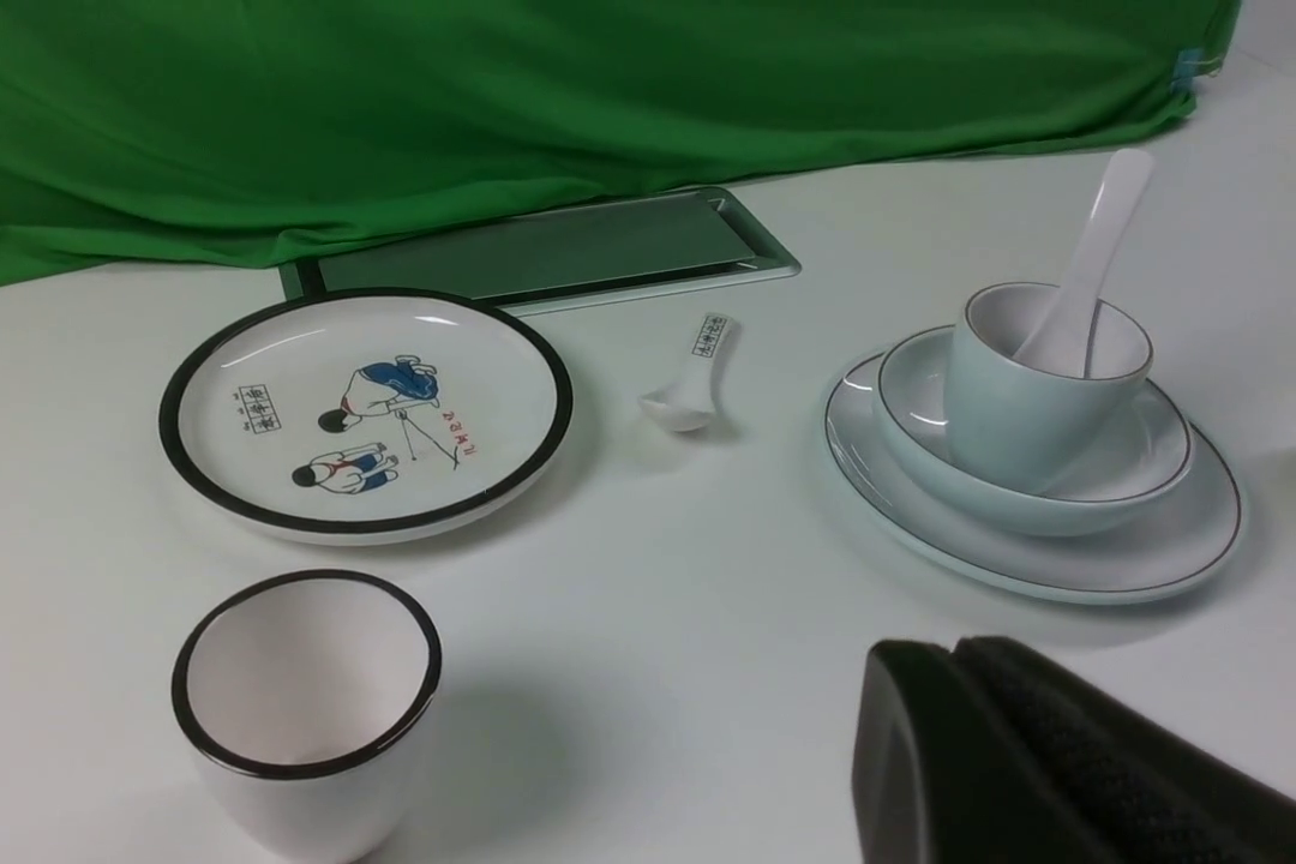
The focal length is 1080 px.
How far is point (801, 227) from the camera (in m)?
0.70
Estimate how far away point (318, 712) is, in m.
0.37
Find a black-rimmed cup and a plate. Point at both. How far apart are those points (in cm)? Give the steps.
Black-rimmed cup: pixel (305, 696), depth ≈ 36.1 cm
Plate: pixel (1141, 571), depth ≈ 44.9 cm
Difference in the image plane ≈ 32.8 cm
Depth difference = 44.9 - 36.1 = 8.8 cm
Straight-line distance = sqrt(difference in the image plane^2 + depth difference^2) = sqrt(32.8^2 + 8.8^2) = 34.0 cm
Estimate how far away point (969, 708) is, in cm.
10.1
